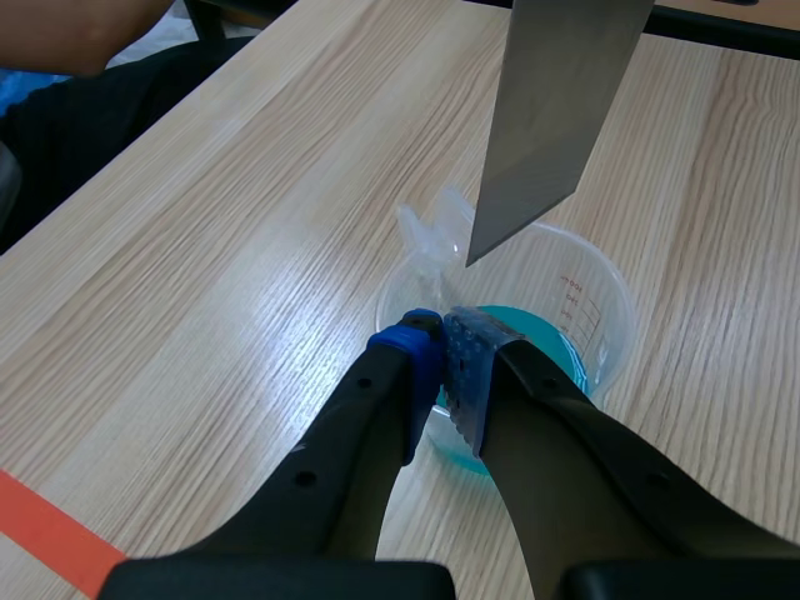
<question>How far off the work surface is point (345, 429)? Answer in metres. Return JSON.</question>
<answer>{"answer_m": 0.17}</answer>
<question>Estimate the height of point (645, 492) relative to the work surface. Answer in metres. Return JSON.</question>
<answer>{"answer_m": 0.18}</answer>
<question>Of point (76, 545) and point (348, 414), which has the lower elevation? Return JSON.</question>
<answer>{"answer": "point (76, 545)"}</answer>
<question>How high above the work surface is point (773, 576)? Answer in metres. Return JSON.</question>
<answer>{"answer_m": 0.19}</answer>
